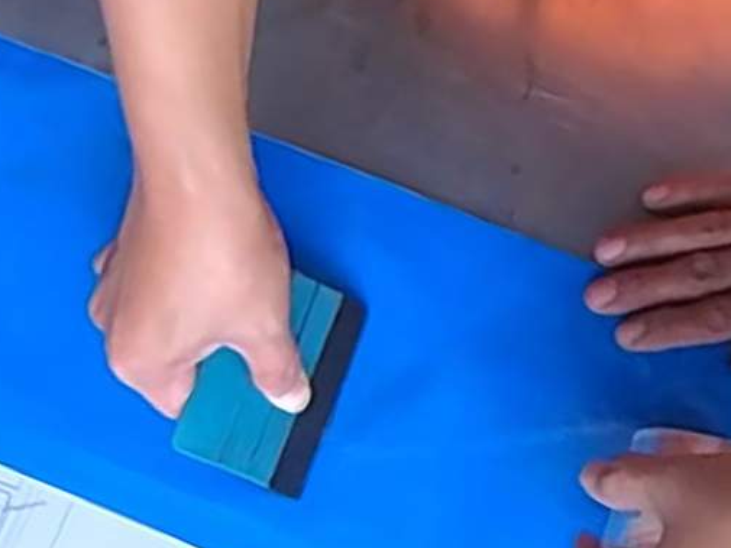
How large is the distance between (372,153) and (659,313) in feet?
0.539

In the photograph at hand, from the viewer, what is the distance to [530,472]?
53.4 cm

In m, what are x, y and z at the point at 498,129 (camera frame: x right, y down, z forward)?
(0.068, -0.074, 0.578)

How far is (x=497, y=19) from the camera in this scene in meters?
0.597

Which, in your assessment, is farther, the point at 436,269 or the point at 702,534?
the point at 436,269

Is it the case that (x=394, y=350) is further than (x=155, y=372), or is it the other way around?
(x=394, y=350)

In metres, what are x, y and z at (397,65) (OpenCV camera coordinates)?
(0.017, -0.108, 0.590)

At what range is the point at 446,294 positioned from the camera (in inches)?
21.76

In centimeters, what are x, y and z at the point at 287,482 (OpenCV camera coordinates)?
(-3.6, 9.7, 52.2)

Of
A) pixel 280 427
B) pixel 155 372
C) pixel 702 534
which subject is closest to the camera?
pixel 702 534

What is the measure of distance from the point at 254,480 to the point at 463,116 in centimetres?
21.4

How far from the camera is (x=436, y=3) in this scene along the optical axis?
60.0 cm

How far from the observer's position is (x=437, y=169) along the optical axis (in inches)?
22.59

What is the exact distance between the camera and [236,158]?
1.401ft

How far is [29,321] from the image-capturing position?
0.557 m

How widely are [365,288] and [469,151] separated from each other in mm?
92

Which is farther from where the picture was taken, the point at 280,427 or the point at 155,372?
the point at 280,427

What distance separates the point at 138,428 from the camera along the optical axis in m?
0.545

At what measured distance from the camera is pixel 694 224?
0.538m

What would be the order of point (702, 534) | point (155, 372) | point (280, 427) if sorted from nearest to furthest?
point (702, 534), point (155, 372), point (280, 427)

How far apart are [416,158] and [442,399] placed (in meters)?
0.125

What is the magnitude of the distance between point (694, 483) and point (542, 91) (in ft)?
0.832

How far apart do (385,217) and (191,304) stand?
141 millimetres
